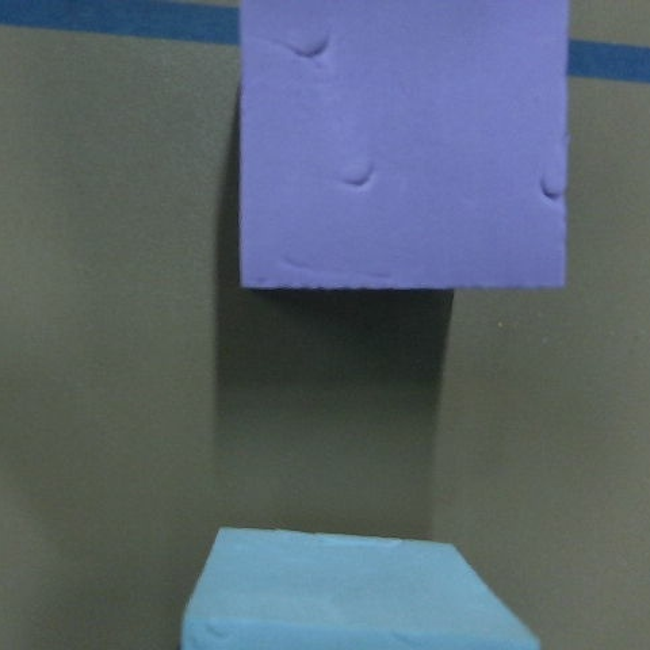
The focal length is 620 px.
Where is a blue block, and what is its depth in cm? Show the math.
Pixel: (275, 589)
Edge pixels: (195, 589), (488, 589)
Size in the image = 488 - 195 = 293 px
Physical size ≈ 6.5 cm
Distance from the camera = focal length × physical size / size in the image = 620 × 6.5 / 293 = 13.8 cm
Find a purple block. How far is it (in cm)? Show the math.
Pixel: (405, 121)
Edge pixels: (241, 144), (566, 144)
Size in the image = 566 - 241 = 325 px
Physical size ≈ 6.1 cm
Distance from the camera = focal length × physical size / size in the image = 620 × 6.1 / 325 = 11.6 cm
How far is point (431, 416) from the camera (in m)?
0.180
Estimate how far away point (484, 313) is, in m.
0.179
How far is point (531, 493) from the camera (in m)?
0.184
